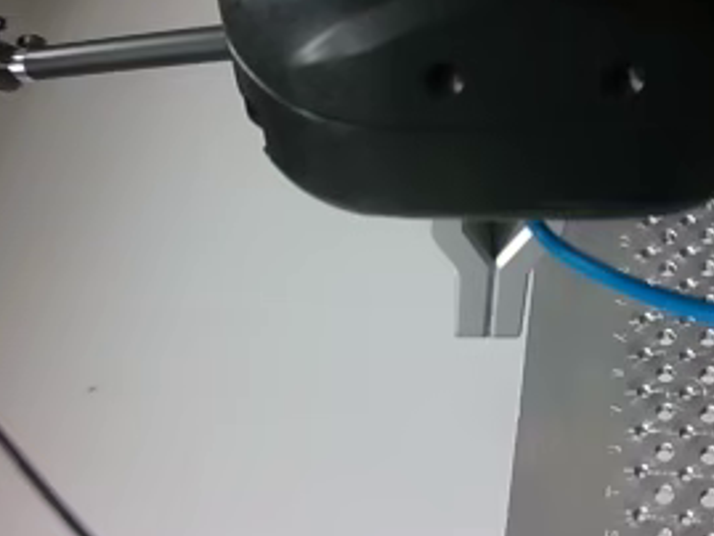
In this image, the depth of the spot at (611, 362) is roughly 15.8 in.
The range from the camera to the spot at (654, 240) is 16.9 in.
The z-distance from the camera to the spot at (532, 409) is 16.0 in.
Relative to the camera, the spot at (553, 428) sits at a depth of 15.6 in.
Going straight from the spot at (619, 399) to the spot at (611, 362) covers 0.8 in.
The distance from the camera to the spot at (619, 399) comes out to 15.4 in.
